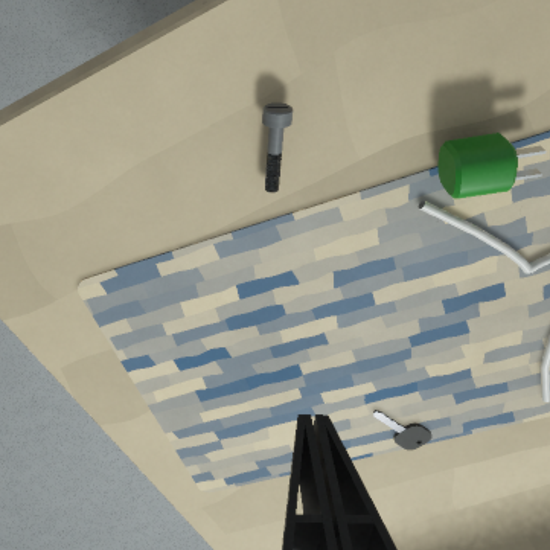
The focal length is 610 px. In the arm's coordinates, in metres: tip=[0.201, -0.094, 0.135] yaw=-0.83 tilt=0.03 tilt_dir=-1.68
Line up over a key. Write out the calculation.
Key: at (407, 433)
Where the gripper would land: (243, 98)
Error right in the picture ≈ 0.133 m
Error up in the picture ≈ -0.257 m
Picture right, in the arm's axes = (cos(yaw), sin(yaw)) = (cos(-0.83), sin(-0.83)) = (0.675, -0.738)
Picture up, in the arm's axes = (-sin(yaw), cos(yaw)) = (0.738, 0.675)
Move = error right * picture right + error up * picture up = 0.133 * (0.675, -0.738) + (-0.257) * (0.738, 0.675) = (-0.100, -0.272) m
Target = tip + move = (0.201, -0.094) + (-0.100, -0.272) = (0.101, -0.366) m
Distance to move = sqrt((-0.100)^2 + (-0.272)^2) = 0.290 m
Lined up before moving (within 0.02 m)? 0.290 >= 0.02, so no
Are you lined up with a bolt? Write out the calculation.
Bolt: at (276, 119)
Where the gripper would land: (243, 98)
Error right in the picture ≈ 0.017 m
Error up in the picture ≈ -0.006 m
Picture right, in the arm's axes = (cos(yaw), sin(yaw)) = (cos(-0.83), sin(-0.83)) = (0.675, -0.738)
Picture up, in the arm's axes = (-sin(yaw), cos(yaw)) = (0.738, 0.675)
Move = error right * picture right + error up * picture up = 0.017 * (0.675, -0.738) + (-0.006) * (0.738, 0.675) = (0.007, -0.017) m
Target = tip + move = (0.201, -0.094) + (0.007, -0.017) = (0.208, -0.111) m
Distance to move = sqrt(0.007^2 + (-0.017)^2) = 0.018 m
Lined up (within 0.02 m)? 0.018 < 0.02, so yes
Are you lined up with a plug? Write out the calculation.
Plug: at (482, 165)
Where the gripper would land: (243, 98)
Error right in the picture ≈ 0.116 m
Error up in the picture ≈ -0.024 m
Picture right, in the arm's axes = (cos(yaw), sin(yaw)) = (cos(-0.83), sin(-0.83)) = (0.675, -0.738)
Picture up, in the arm's axes = (-sin(yaw), cos(yaw)) = (0.738, 0.675)
Move = error right * picture right + error up * picture up = 0.116 * (0.675, -0.738) + (-0.024) * (0.738, 0.675) = (0.061, -0.102) m
Target = tip + move = (0.201, -0.094) + (0.061, -0.102) = (0.262, -0.196) m
Distance to move = sqrt(0.061^2 + (-0.102)^2) = 0.119 m
Lined up (within 0.02 m)? 0.119 >= 0.02, so no
